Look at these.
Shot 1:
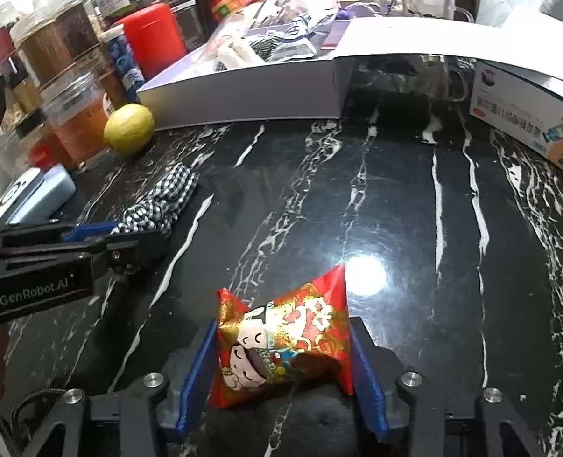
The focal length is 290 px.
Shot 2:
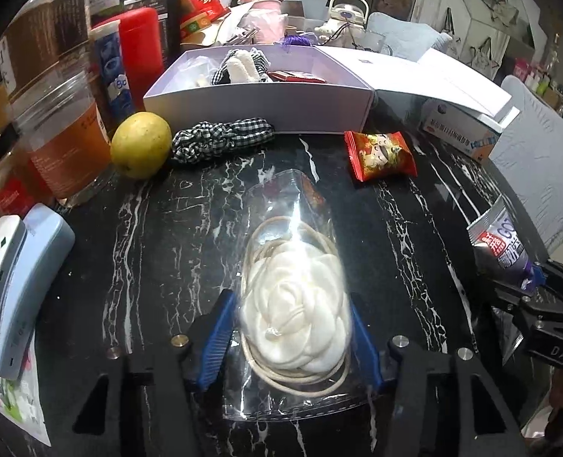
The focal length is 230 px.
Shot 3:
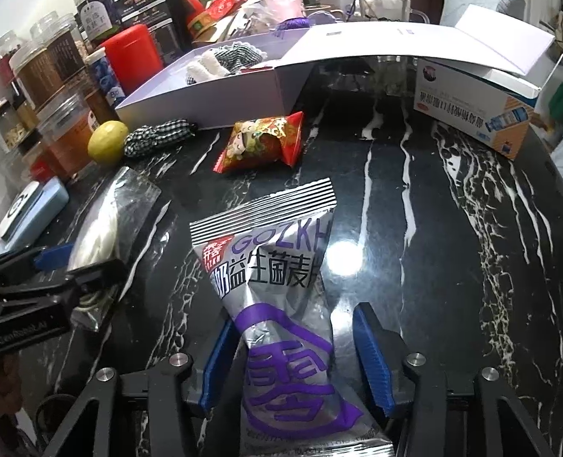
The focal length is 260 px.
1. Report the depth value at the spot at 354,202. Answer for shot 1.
It's about 0.175 metres away.
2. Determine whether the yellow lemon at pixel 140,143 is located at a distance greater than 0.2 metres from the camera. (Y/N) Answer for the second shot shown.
N.
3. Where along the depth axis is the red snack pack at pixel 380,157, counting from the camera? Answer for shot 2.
0.179 metres.
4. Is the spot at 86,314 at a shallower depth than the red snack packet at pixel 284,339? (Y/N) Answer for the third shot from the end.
N.
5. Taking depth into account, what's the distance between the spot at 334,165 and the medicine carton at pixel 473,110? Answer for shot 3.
approx 0.143 metres
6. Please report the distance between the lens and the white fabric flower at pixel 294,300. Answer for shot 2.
Around 0.094 metres.
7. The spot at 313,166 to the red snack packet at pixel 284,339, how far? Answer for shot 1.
Close to 0.141 metres.
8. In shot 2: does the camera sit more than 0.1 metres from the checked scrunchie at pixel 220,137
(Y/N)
Y.
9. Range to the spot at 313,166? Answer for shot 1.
Maybe 0.205 metres.
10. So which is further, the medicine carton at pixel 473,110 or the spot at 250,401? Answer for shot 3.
Farther: the medicine carton at pixel 473,110
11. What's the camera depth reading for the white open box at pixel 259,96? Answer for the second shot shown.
0.185 metres.
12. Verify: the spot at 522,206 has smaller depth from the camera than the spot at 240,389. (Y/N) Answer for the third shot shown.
N.
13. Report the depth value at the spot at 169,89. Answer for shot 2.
The spot at 169,89 sits about 0.226 metres away.
